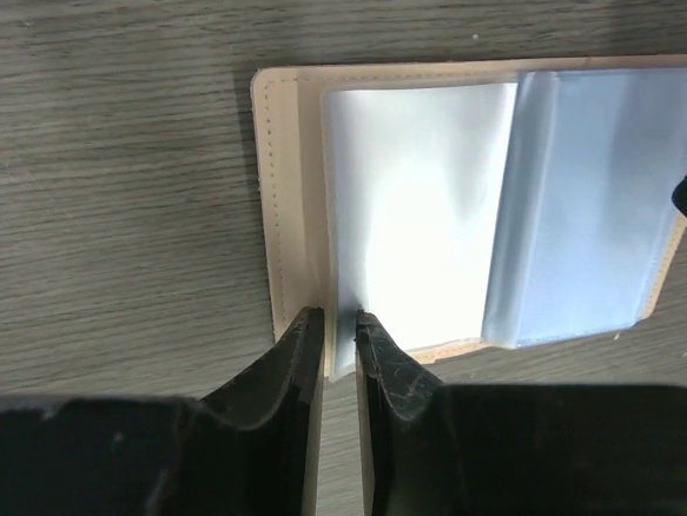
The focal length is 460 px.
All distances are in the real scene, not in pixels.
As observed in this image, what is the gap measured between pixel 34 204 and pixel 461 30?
12.4 cm

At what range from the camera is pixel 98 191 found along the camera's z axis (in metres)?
0.12

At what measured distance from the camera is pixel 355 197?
0.14 meters

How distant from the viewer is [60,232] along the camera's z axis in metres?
0.13

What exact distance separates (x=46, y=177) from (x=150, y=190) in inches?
0.98

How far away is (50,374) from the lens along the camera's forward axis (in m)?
0.14

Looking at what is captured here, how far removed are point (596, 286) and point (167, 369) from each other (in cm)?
15.3

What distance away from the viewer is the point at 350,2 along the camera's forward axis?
0.391ft

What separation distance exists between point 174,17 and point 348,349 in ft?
0.36

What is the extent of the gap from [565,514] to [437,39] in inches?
4.99

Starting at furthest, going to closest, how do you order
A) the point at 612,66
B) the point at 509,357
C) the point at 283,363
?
the point at 509,357, the point at 612,66, the point at 283,363

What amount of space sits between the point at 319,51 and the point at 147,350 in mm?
104

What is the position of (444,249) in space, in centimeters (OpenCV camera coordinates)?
(3.3, -0.3, 15.0)

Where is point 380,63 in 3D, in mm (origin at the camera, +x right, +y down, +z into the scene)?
(10, -54, 127)

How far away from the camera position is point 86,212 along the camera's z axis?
0.12 m

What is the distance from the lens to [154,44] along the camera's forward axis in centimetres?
11.3

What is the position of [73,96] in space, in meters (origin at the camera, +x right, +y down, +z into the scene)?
(-0.066, -0.040, 0.113)

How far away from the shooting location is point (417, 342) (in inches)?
6.53

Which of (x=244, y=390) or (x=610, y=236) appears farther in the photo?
(x=610, y=236)

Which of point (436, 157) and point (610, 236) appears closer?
point (436, 157)

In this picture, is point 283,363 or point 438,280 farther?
point 438,280

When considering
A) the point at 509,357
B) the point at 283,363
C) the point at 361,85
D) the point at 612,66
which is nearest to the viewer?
the point at 283,363

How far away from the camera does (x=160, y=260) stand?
0.14m
